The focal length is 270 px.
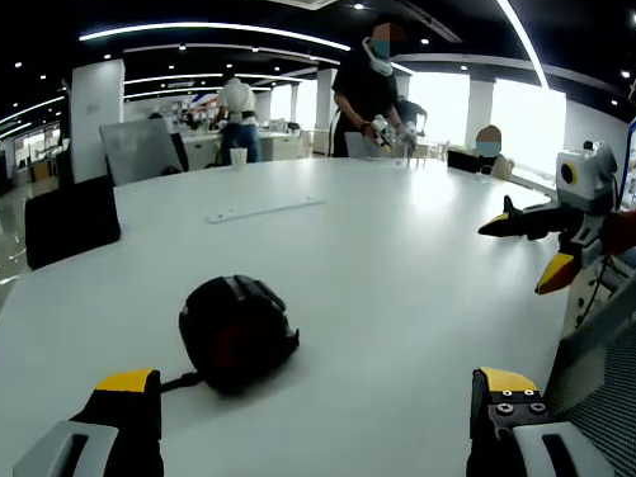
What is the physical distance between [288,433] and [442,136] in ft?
20.554

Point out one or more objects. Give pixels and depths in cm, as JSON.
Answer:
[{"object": "tape measure", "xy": [235, 330], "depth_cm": 17.7}]

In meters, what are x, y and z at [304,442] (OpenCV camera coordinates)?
(-0.011, 0.150, 0.156)

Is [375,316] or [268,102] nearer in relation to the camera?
[375,316]

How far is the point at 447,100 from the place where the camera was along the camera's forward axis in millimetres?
4872

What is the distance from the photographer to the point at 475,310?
1.006 ft

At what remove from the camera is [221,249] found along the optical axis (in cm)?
42.4

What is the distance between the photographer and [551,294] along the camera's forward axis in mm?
332

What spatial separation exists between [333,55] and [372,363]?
628.2 cm

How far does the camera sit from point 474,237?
536 mm

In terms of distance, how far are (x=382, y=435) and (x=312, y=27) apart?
540.6 cm

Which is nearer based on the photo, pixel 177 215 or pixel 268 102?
pixel 177 215

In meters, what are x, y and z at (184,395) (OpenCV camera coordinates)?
(-0.116, 0.133, 0.181)

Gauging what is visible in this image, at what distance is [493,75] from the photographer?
12.636 ft

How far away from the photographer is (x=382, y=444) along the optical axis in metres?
0.154

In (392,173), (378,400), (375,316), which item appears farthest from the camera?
(392,173)

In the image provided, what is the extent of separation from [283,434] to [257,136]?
108.52 inches

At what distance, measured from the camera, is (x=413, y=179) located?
1.083m
